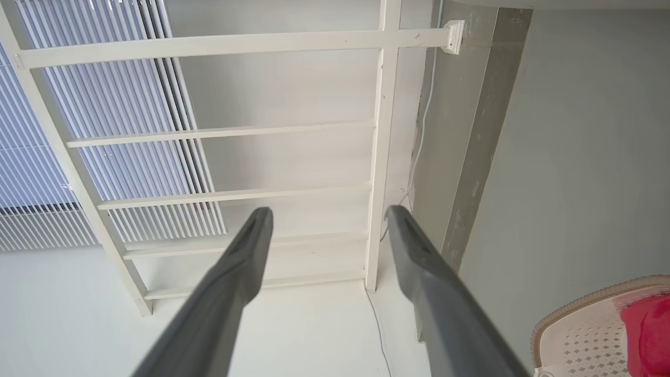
From the viewpoint of this photo, the surface at (468, 178) is 73 centimetres away.
The surface at (248, 344) has a depth from the camera of 100 centimetres.
From the lens, the surface at (594, 243) is about 47 centimetres away.
By my estimate, the surface at (339, 324) is 106 centimetres from the camera.
The surface at (98, 310) has a depth from the camera of 102 centimetres.
The distance between the camera and the surface at (215, 177) comes out to 106 centimetres.
The distance between the lens and the surface at (443, 365) is 7 centimetres.
